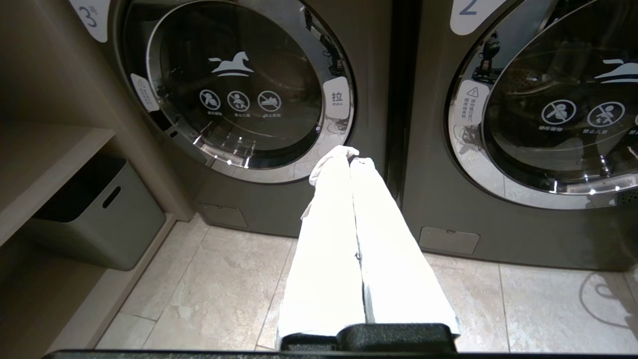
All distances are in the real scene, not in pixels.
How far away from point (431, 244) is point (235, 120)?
2.304 ft

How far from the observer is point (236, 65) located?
2.249ft

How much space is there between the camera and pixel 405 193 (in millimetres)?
899

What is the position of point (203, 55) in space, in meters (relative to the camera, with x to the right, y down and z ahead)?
(-0.251, -0.273, 0.690)

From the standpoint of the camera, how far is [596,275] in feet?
3.147

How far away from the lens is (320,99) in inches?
27.95

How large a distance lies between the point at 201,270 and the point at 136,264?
232mm

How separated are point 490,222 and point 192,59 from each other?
85.5 cm

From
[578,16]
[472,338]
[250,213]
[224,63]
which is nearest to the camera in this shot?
[578,16]

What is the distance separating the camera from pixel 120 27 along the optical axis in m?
0.686

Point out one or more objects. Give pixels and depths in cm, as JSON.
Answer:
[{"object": "grey bin", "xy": [100, 215], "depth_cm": 96.2}]

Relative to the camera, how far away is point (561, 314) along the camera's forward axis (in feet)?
2.945

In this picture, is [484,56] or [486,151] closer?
[484,56]

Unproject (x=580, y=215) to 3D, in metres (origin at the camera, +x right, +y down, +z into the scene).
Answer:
(0.648, 0.080, 0.799)

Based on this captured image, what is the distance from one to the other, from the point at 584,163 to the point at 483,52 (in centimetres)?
36.8

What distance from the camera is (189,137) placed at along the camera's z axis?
86.6cm

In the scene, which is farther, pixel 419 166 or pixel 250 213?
pixel 250 213

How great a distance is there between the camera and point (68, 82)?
2.733 ft
